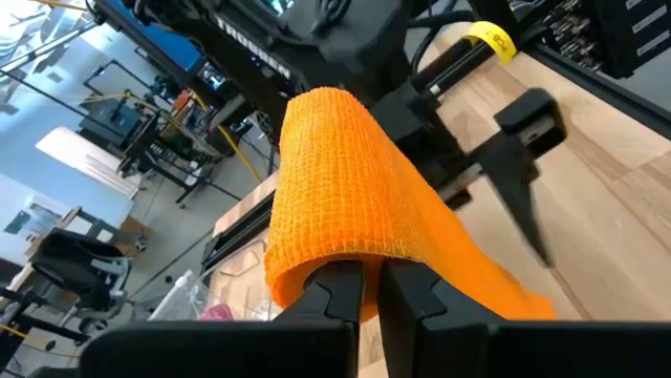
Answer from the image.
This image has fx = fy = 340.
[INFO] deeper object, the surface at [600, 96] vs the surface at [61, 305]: surface at [61, 305]
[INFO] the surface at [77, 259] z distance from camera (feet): 9
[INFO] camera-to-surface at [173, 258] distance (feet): 12
